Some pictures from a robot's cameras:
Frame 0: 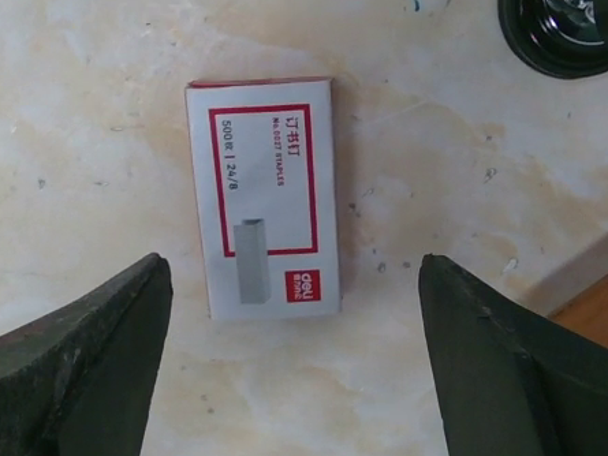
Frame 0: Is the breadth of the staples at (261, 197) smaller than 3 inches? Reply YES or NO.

YES.

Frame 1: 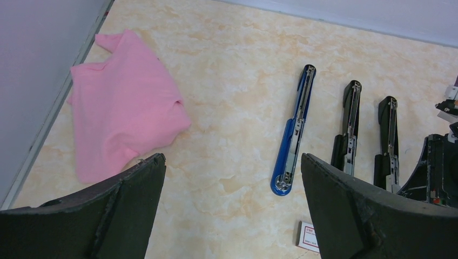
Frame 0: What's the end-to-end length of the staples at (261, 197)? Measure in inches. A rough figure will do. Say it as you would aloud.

Three inches.

